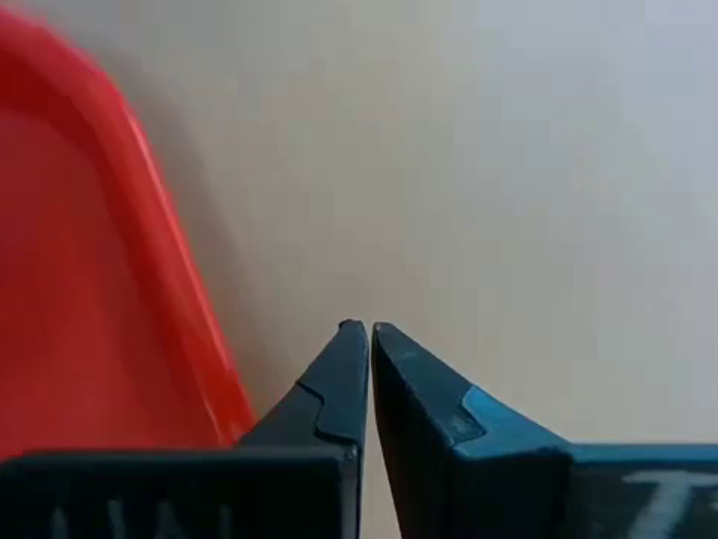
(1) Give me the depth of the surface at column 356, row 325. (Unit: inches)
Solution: 4.1
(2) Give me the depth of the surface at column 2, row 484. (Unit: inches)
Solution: 1.3
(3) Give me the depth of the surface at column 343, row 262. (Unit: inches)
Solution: 6.1
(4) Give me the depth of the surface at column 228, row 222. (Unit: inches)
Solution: 6.1
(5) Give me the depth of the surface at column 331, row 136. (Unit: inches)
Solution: 6.2
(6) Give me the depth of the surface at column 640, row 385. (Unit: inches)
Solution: 6.1
